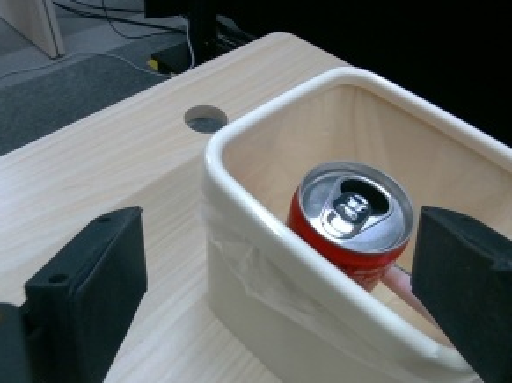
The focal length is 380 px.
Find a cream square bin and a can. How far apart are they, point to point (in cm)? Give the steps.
Cream square bin: at (335, 336), depth ~ 17.4 cm
Can: at (351, 215), depth ~ 17.1 cm
Gap in the image plane ~ 5.6 cm
Depth gap = 17.4 - 17.1 = 0.3 cm
Straight-line distance = sqrt(gap in the image plane**2 + depth gap**2) = sqrt(5.6**2 + 0.3**2) = 5.6 cm
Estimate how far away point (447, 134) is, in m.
0.243
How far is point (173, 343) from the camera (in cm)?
27.4
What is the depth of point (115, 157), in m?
0.381
